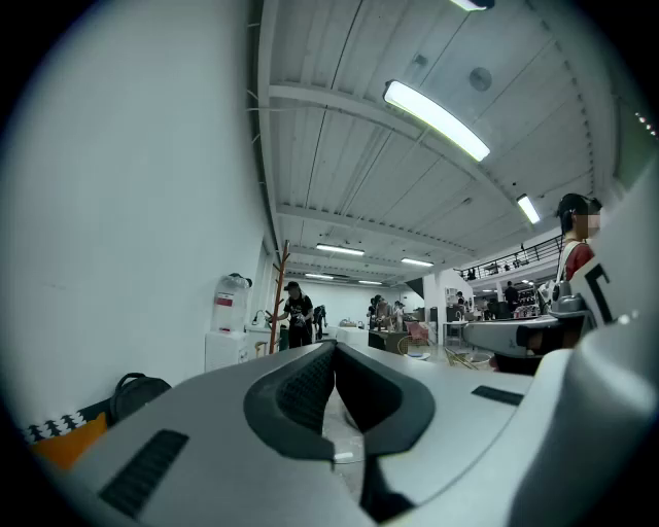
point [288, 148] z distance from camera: 66.7 inches
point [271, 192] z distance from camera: 86.7 inches
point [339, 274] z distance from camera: 212.0 inches
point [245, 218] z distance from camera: 69.7 inches
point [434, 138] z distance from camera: 48.0 inches
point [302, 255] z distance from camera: 189.0 inches
